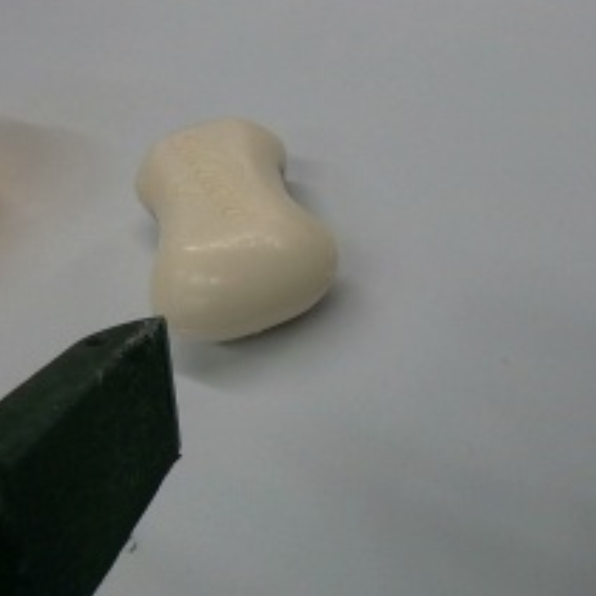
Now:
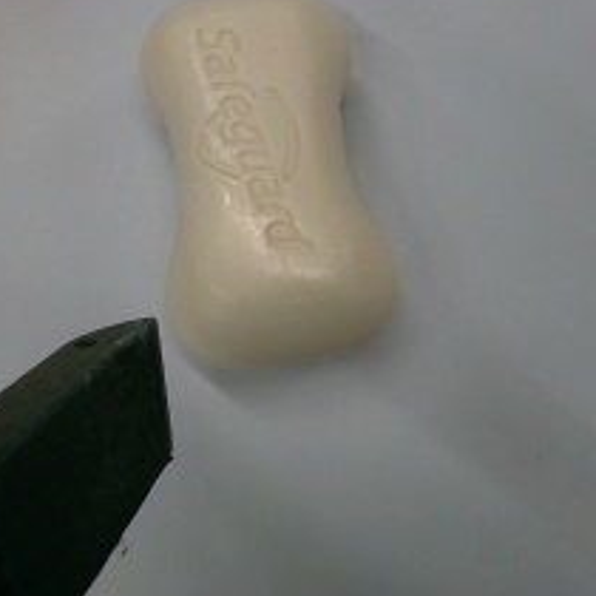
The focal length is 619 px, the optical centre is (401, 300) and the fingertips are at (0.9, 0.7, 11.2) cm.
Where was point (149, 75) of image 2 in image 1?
[140, 183]
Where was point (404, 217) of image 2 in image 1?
[349, 244]
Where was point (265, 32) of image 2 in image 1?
[218, 131]
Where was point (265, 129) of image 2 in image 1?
[220, 170]
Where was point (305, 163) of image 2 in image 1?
[250, 181]
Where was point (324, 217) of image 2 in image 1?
[266, 204]
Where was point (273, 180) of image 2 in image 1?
[227, 192]
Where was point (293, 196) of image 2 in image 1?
[242, 197]
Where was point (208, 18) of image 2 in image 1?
[178, 135]
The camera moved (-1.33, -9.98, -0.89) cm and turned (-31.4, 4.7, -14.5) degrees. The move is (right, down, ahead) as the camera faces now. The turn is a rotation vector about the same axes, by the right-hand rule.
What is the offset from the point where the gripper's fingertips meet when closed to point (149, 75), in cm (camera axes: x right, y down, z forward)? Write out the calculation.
Match in image 1: (140, 183)
Lens distortion: small
With the camera's turn undone = (140, 183) rotated by (31.4, -4.7, 14.5) degrees = (73, -387)
Parallax in y = -387 - 75 = -462 px
Pixels from centre = -387 - 300 = -687 px
Depth = (focal length * move down - pixels from centre * move ahead) / parallax = (619 * (-9.98) - (-687) * (-0.89)) / (-462) = (-6177.62 - 611.43) / (-462) = -6789.05 / (-462) = 14.7 cm
Right of the camera = (x - centre x) * depth / focal length = (149 - 401) * 14.7 / 619 = -6.0 cm
Down from the camera = (y - centre y) * depth / focal length = (75 - 300) * 14.7 / 619 = -5.3 cm
Offset = (right, down, depth) - fingertips = (-6.0, -5.3, 14.7) - (0.9, 0.7, 11.2) = (-6.9, -6.0, 3.5) cm
Between the fingers? no
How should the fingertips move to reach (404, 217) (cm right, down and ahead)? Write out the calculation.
Match in image 1: (349, 244)
Lens distortion: small
With the camera's turn undone = (349, 244) rotated by (31.4, -4.7, 14.5) degrees = (348, -182)
Parallax in y = -182 - 217 = -399 px
Pixels from centre = -182 - 300 = -482 px
Depth = (focal length * move down - pixels from centre * move ahead) / parallax = (619 * (-9.98) - (-482) * (-0.89)) / (-399) = (-6177.62 - 428.98) / (-399) = -6606.6 / (-399) = 16.6 cm
Right of the camera = (x - centre x) * depth / focal length = (404 - 401) * 16.6 / 619 = 0.1 cm
Down from the camera = (y - centre y) * depth / focal length = (217 - 300) * 16.6 / 619 = -2.2 cm
Offset = (right, down, depth) - fingertips = (0.1, -2.2, 16.6) - (0.9, 0.7, 11.2) = (-0.8, -2.9, 5.4) cm
Between the fingers? no
